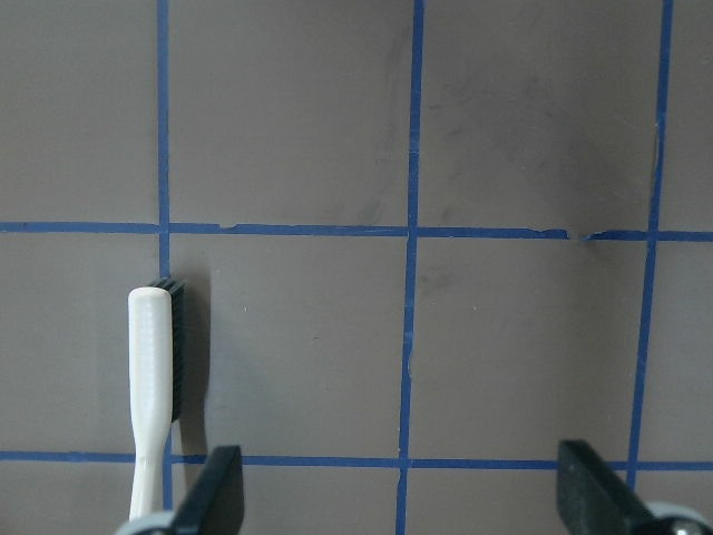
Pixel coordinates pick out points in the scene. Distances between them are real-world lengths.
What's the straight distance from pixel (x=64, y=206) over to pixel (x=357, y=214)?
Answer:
28.7cm
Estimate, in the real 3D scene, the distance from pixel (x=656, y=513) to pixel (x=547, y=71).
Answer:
46.7cm
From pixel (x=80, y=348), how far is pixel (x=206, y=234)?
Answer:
17.5cm
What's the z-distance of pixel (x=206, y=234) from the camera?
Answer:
50.7cm
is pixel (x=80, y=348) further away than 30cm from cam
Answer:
Yes
